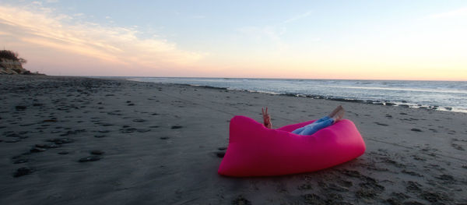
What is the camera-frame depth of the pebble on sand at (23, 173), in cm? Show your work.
Edge pixels: (12, 174), (33, 169)
Real size across the view ≈ 20.1 cm
Size in the image = √((33 - 12)² + (174 - 169)²) = 22 px
Focal length ≈ 230 px
Depth = focal length × real size / size in the image = 230 × 20.1 / 22 = 210.1 cm
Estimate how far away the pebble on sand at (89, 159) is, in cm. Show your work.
Edge pixels: (78, 159), (102, 157)
Real size across the view ≈ 26.9 cm
Size in the image = √((102 - 78)² + (159 - 157)²) = 24 px
Depth = focal length × real size / size in the image = 230 × 26.9 / 24 = 257.8 cm
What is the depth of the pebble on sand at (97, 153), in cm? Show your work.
Edge pixels: (89, 152), (104, 153)
Real size across the view ≈ 17.6 cm
Size in the image = √((104 - 89)² + (153 - 152)²) = 15 px
Depth = focal length × real size / size in the image = 230 × 17.6 / 15 = 269.9 cm
